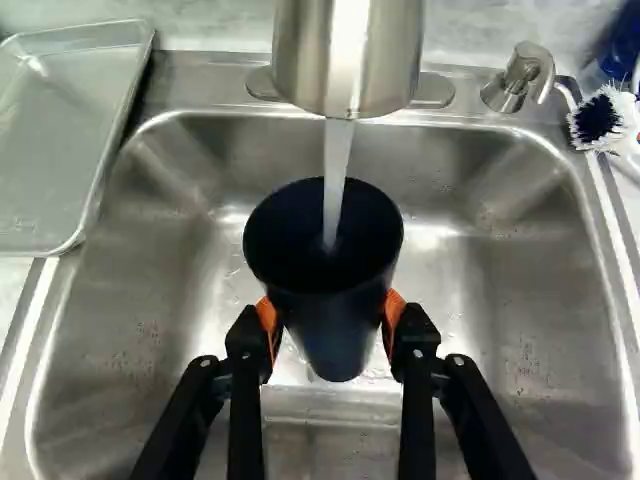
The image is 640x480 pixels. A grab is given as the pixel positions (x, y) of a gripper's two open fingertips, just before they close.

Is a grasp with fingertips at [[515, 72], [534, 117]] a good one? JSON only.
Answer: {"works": false, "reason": "slips"}

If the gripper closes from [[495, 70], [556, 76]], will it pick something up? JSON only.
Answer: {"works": true}

